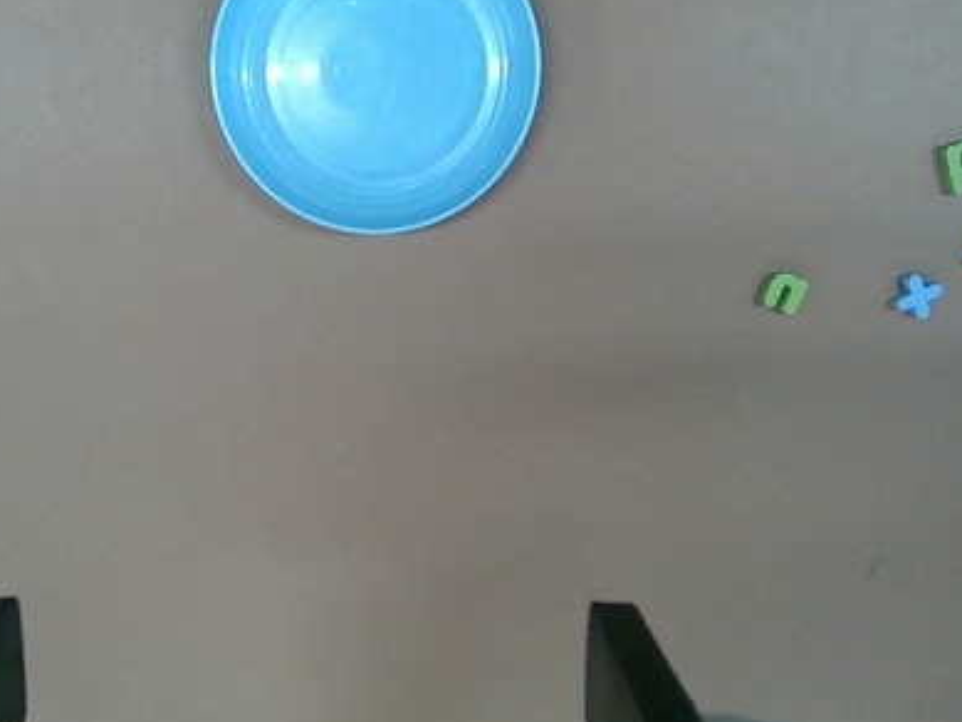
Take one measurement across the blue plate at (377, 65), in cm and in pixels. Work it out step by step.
Real span: about 19.9 cm
Edges: (211, 65), (540, 65)
Span in pixels = 540 - 211 = 329 px
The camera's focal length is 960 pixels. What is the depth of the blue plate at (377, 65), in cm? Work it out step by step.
Distance from the camera = focal length * real span / span in pixels = 960 * 19.9 / 329 = 58.1 cm
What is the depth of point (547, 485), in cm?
64.5
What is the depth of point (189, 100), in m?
0.605
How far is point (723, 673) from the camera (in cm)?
66.6
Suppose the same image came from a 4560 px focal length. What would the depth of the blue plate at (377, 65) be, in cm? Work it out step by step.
Distance from the camera = focal length * real span / span in pixels = 4560 * 19.9 / 329 = 275.8 cm
